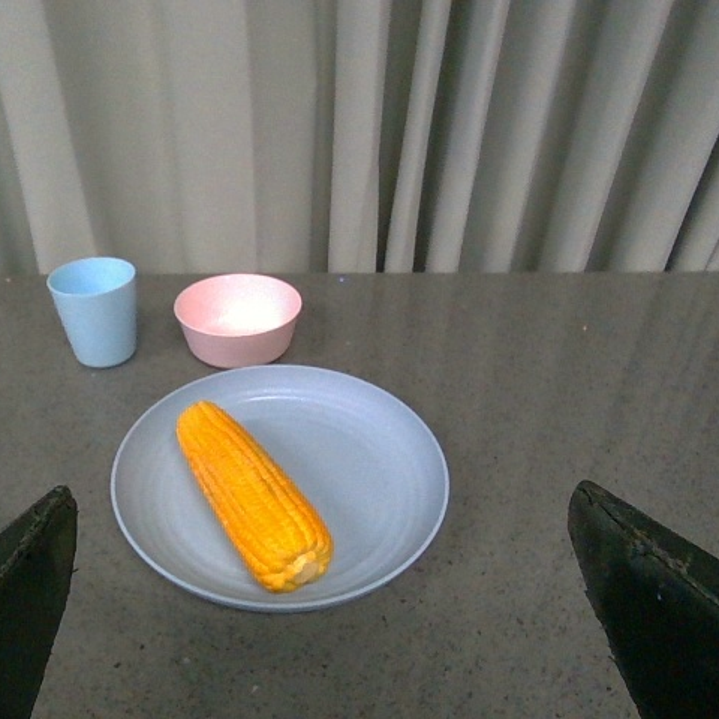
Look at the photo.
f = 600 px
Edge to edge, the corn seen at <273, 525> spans 5 centimeters.
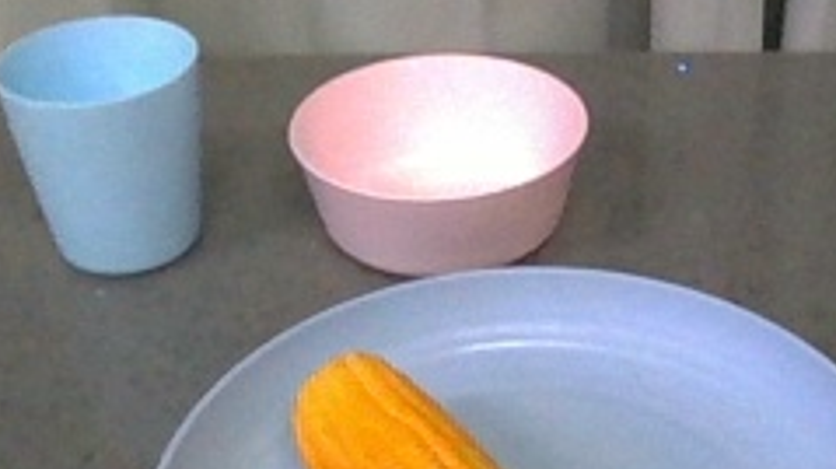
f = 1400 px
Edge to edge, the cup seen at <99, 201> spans 7 centimeters.
